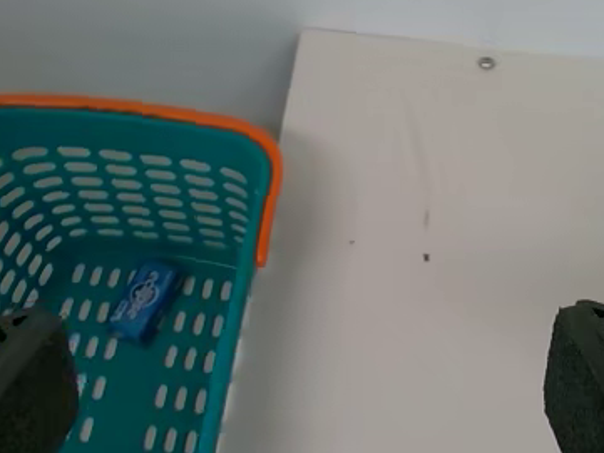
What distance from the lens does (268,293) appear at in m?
0.483

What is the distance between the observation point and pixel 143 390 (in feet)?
1.941

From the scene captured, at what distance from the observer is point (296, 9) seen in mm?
601

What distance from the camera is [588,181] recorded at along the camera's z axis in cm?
52.4

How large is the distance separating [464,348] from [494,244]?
9.0cm

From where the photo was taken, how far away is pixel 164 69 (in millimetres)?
690

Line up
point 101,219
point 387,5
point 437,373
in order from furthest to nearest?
point 101,219 → point 387,5 → point 437,373

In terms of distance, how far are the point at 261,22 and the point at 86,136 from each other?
196 mm

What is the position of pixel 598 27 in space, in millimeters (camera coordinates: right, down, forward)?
(259, -175, 561)

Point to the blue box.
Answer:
(149,303)

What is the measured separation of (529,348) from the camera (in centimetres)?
45.2

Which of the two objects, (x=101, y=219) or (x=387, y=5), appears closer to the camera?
(x=387, y=5)

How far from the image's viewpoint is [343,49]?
606 millimetres

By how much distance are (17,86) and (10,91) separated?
0.054 ft

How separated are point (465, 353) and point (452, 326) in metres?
0.022

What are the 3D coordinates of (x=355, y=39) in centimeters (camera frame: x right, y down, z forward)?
(5.0, -17.3, 61.2)

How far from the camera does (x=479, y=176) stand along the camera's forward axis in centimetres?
53.0

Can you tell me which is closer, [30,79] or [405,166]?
[405,166]
